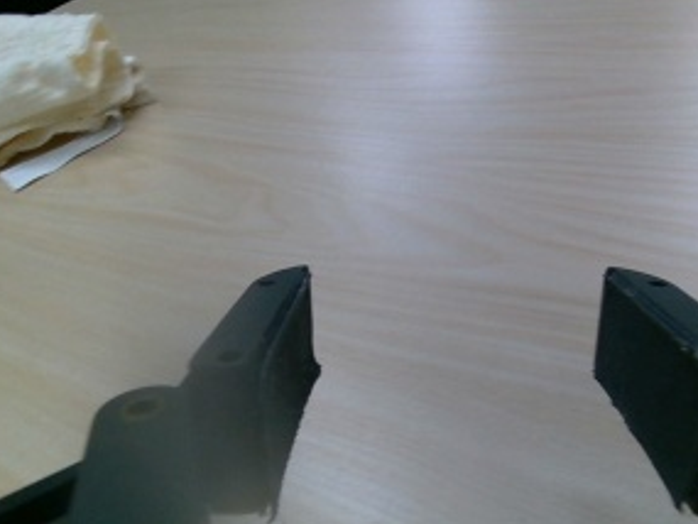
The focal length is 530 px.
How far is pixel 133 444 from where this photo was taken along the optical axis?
0.207 feet

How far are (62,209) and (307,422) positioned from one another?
20.4 cm

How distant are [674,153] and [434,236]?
10.6 centimetres

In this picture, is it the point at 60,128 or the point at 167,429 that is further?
the point at 60,128

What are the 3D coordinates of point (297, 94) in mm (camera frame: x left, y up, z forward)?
(30, 101, 329)

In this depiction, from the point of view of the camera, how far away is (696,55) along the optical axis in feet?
0.828

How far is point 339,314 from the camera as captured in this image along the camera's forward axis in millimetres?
191

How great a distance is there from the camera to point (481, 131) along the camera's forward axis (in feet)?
0.826

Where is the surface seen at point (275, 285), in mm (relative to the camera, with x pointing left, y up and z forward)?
(12, -4, 95)

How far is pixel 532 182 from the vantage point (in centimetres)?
21.5

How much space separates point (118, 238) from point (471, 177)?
0.166 metres

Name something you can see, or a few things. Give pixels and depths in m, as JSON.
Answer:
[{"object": "cloth", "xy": [6, 89], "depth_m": 0.325}]

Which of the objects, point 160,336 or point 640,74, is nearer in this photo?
point 160,336

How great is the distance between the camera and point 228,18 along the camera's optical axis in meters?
0.467

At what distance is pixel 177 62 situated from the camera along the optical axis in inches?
16.41

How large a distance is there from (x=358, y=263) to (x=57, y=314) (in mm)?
127

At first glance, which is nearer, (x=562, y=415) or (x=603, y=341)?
(x=603, y=341)

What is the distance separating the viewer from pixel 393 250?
0.679 feet
